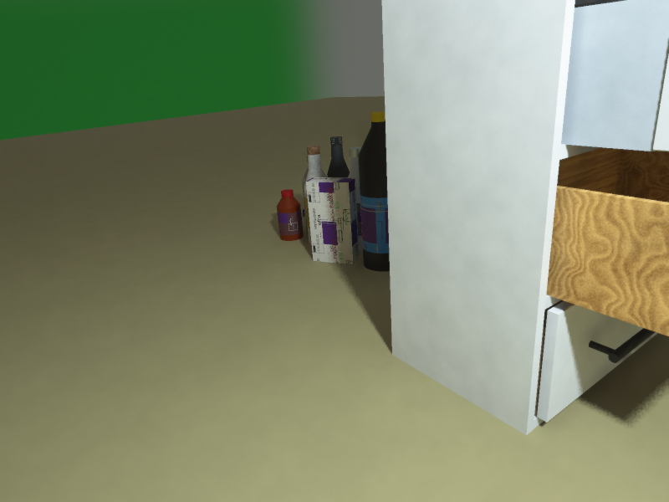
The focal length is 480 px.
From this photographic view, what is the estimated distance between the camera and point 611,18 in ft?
1.238

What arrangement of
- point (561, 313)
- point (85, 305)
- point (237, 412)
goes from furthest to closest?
point (85, 305) > point (237, 412) > point (561, 313)

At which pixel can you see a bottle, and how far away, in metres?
[289, 217], 1.181 metres

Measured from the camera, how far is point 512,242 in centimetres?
48.2

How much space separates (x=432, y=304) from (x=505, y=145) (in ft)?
0.734

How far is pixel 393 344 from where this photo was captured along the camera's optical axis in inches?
27.21

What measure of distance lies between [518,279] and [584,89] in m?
0.186

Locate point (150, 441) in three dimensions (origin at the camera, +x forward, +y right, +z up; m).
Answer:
(0.566, -0.216, -0.224)

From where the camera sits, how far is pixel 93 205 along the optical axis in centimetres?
170.7

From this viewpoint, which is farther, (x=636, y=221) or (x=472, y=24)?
(x=472, y=24)

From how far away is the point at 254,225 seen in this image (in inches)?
53.02

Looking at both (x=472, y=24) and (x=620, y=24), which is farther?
(x=472, y=24)

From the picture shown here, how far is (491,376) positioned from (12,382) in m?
0.667

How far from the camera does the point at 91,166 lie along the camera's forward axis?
255.3cm

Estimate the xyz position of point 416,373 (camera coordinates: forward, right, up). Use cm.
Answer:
(65.4, 11.2, -16.7)

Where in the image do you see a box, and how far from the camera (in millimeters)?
(333, 219), 1008 millimeters

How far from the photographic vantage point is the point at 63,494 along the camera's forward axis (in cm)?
50.0

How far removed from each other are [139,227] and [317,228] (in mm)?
657

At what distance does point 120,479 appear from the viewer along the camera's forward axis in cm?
51.4
